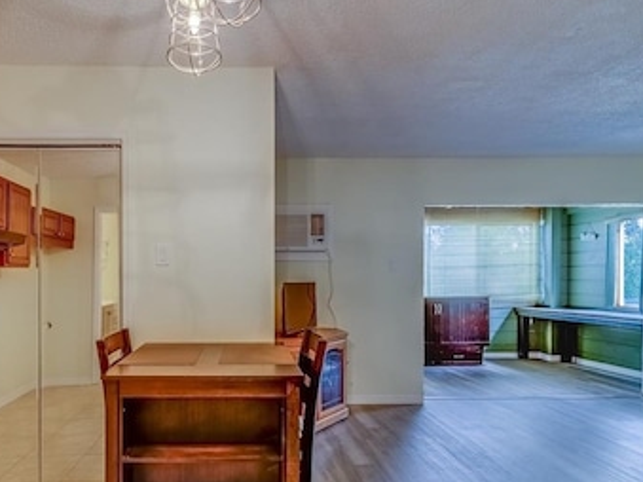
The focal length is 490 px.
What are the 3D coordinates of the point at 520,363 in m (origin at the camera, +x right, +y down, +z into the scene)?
(2.94, 1.91, 7.88)

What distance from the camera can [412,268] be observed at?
5257 millimetres

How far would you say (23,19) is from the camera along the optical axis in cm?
213

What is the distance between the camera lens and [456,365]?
736cm

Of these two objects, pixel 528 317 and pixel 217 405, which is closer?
pixel 217 405

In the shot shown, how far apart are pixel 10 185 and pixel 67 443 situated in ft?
5.19

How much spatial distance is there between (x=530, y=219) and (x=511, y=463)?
5.58 m

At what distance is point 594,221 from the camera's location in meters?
7.94

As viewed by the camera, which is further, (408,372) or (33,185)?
(408,372)

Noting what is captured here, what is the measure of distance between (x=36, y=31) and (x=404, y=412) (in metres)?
4.30

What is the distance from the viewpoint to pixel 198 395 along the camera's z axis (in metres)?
1.70

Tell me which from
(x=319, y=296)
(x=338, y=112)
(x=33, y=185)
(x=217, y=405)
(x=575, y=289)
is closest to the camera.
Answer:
(x=217, y=405)

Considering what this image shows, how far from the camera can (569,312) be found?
765cm

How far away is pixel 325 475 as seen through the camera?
318cm

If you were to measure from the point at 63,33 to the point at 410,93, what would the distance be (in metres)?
2.13

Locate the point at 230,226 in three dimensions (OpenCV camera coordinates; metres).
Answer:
(-0.52, -0.07, 2.67)

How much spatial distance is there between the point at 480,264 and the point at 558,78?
5312mm

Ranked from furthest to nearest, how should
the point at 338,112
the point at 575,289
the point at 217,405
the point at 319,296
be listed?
the point at 575,289, the point at 319,296, the point at 338,112, the point at 217,405

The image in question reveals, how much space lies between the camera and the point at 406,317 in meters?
5.20

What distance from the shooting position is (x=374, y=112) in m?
3.77

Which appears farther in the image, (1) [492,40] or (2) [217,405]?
(1) [492,40]

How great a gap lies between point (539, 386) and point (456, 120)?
383cm

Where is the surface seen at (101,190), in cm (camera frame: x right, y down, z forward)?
(-130, -29, 271)
